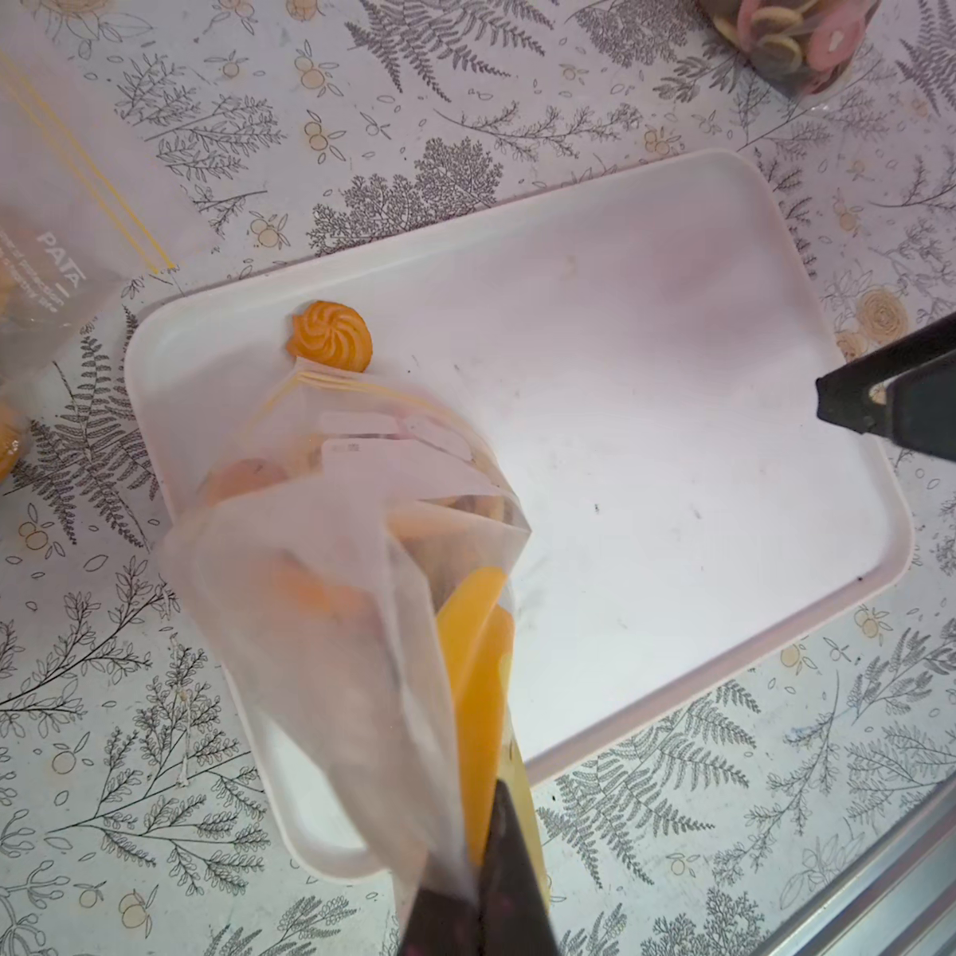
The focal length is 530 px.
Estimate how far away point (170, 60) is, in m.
0.287
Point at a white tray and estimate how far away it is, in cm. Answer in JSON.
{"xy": [605, 313], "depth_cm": 30.8}
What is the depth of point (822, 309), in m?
0.335
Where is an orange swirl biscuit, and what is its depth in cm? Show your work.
Pixel: (329, 336)
Edge pixels: (293, 324), (371, 345)
Size in the image = √((371 − 293)² + (345 − 324)²) = 81 px
True size ≈ 3.9 cm
Distance = focal length × true size ÷ size in the image = 530 × 3.9 ÷ 81 = 25.5 cm
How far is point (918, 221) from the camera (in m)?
0.365
